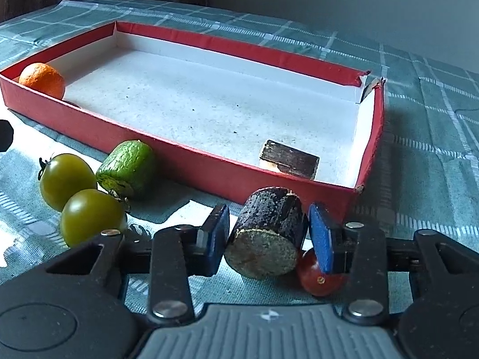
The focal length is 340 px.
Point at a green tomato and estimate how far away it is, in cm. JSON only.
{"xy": [65, 175], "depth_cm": 15.4}
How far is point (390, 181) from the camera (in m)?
0.233
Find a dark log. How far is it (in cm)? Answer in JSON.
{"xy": [268, 233], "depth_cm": 12.0}
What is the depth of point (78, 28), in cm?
44.6
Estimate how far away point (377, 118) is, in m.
0.260
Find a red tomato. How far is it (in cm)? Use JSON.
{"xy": [317, 283], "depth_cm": 13.0}
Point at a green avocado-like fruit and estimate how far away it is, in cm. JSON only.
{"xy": [127, 173], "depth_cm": 17.3}
